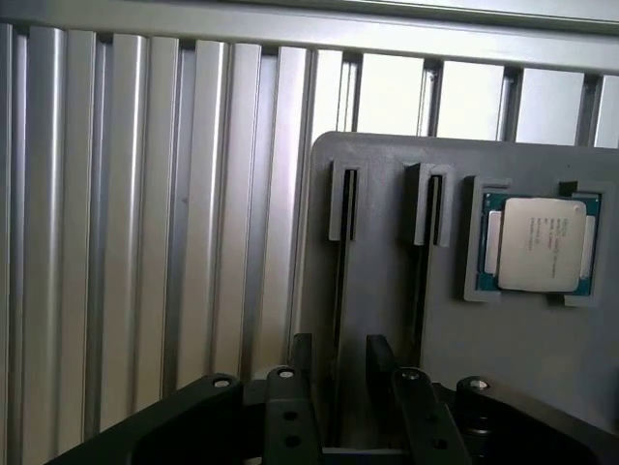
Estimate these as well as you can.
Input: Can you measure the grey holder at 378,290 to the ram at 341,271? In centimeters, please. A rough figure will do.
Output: 2
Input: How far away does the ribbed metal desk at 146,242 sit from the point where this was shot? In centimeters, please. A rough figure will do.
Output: 19
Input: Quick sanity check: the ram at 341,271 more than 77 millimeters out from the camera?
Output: yes
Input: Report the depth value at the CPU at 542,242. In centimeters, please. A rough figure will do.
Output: 17
